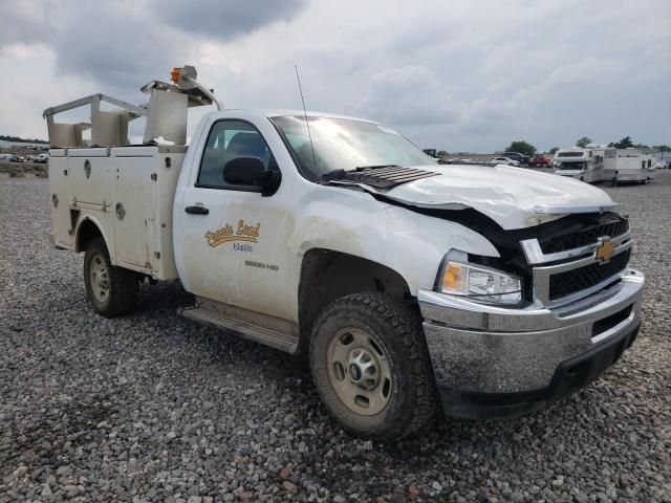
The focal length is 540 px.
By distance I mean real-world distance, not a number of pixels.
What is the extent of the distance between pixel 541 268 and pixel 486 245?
30 cm

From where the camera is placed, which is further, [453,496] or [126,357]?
[126,357]

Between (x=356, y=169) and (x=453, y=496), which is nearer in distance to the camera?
(x=453, y=496)

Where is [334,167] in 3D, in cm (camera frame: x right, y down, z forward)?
(0, -59, 380)

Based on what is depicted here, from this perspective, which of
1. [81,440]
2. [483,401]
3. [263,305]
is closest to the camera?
[483,401]

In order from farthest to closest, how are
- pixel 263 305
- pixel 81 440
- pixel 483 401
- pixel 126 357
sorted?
pixel 126 357 → pixel 263 305 → pixel 81 440 → pixel 483 401

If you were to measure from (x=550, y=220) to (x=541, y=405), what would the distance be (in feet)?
3.26

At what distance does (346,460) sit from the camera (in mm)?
3109

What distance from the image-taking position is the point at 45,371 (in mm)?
4371

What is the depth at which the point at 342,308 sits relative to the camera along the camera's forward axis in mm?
3189

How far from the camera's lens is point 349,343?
329cm

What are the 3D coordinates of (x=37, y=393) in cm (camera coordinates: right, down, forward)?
(-219, 104, 396)

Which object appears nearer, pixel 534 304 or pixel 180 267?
pixel 534 304

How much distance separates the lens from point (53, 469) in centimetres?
302

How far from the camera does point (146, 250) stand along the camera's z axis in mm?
4832

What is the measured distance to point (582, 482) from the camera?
2.88 metres

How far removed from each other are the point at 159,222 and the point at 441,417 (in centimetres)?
278

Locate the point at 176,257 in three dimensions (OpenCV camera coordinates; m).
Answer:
(-1.35, 0.05, 4.56)

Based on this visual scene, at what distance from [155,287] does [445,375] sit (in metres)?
5.09

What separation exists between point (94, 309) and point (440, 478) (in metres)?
4.42

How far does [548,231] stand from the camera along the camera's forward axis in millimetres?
2951

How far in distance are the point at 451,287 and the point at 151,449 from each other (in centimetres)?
203

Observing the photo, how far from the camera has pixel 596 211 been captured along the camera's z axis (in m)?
3.16
